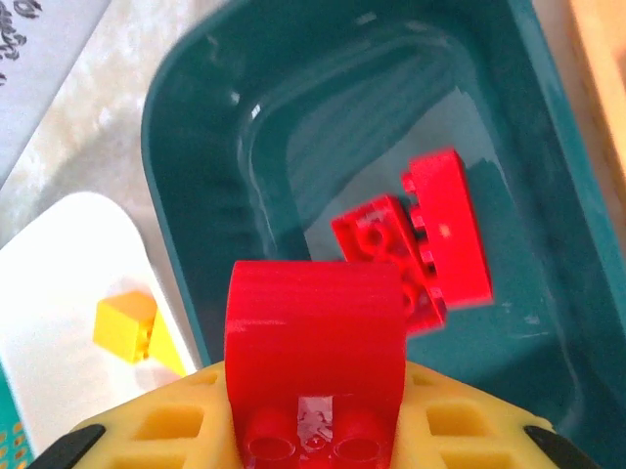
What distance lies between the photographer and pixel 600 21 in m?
0.107

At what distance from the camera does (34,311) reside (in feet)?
0.902

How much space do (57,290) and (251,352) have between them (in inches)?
11.45

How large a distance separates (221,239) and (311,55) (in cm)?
10.8

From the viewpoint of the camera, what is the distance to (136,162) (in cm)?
27.4

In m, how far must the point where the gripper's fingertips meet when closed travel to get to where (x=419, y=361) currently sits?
0.125

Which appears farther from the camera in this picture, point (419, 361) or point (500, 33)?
point (419, 361)

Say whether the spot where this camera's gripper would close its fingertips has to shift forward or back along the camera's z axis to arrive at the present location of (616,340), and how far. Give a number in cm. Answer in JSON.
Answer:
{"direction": "forward", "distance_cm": 2.9}

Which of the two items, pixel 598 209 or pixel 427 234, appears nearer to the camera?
pixel 598 209

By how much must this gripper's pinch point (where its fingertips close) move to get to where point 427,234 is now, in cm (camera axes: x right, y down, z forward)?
(4.8, -3.7, 6.9)

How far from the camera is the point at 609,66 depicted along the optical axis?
4.21 inches

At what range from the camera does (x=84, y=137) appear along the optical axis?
29.5 centimetres

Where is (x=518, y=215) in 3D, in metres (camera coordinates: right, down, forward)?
(0.093, -0.011, 0.173)

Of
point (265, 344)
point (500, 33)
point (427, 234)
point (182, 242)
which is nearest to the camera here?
point (265, 344)

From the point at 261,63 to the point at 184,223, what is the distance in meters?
0.087

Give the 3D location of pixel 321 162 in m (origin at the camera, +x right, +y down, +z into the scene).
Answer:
(0.005, -0.042, 0.214)

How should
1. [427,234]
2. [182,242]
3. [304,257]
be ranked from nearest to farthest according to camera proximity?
[427,234]
[182,242]
[304,257]

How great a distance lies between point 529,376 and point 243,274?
0.557ft

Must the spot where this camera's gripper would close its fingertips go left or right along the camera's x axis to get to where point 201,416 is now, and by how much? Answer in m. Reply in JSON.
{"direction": "left", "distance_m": 0.020}

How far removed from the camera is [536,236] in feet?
0.553

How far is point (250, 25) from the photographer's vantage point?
0.162 m

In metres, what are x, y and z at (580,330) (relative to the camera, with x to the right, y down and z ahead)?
(0.114, 0.039, 0.162)

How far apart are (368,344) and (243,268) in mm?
26

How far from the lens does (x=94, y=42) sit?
279 mm

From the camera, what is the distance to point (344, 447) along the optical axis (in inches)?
2.58

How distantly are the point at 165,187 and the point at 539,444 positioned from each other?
176mm
